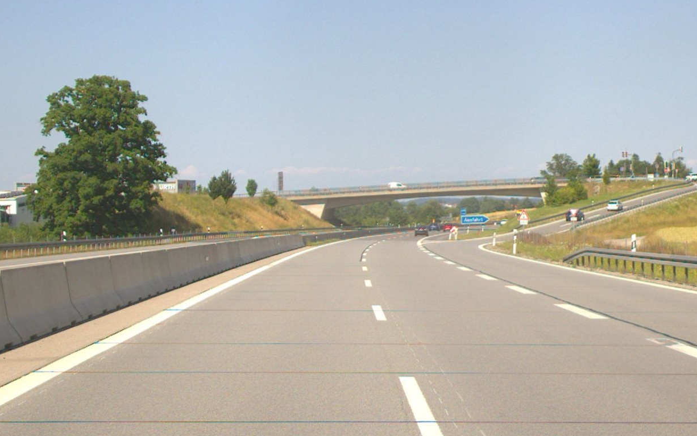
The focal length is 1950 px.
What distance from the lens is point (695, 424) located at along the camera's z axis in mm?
14993

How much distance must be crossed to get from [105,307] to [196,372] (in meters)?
13.6

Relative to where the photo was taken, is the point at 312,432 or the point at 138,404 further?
the point at 138,404

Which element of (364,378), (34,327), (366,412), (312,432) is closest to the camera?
(312,432)

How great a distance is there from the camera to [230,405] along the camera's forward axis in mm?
16270

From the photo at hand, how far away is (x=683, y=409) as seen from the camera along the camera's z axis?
52.9 ft

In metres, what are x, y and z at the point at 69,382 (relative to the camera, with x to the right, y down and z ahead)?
(-2.64, 1.54, 18.47)

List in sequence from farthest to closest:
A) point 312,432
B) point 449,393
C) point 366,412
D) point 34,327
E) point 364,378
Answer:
1. point 34,327
2. point 364,378
3. point 449,393
4. point 366,412
5. point 312,432

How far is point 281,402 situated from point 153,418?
66.9 inches

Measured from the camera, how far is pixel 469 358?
22.0 metres

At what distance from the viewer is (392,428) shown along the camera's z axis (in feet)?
47.5

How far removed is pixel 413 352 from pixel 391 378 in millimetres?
4163

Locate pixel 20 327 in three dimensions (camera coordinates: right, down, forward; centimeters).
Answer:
(-421, 139, 2506)

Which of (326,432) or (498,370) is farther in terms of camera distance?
(498,370)

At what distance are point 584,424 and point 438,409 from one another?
60.2 inches

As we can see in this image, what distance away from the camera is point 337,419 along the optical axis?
1526 cm

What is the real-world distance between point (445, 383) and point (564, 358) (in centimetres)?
383

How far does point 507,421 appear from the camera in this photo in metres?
15.0

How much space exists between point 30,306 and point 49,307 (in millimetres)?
1417

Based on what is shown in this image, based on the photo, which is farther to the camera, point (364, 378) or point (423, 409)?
point (364, 378)

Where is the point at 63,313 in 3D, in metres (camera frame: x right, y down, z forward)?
(-4.19, 1.40, 28.78)

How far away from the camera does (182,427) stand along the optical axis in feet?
47.8

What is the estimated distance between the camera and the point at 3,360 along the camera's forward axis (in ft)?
73.6
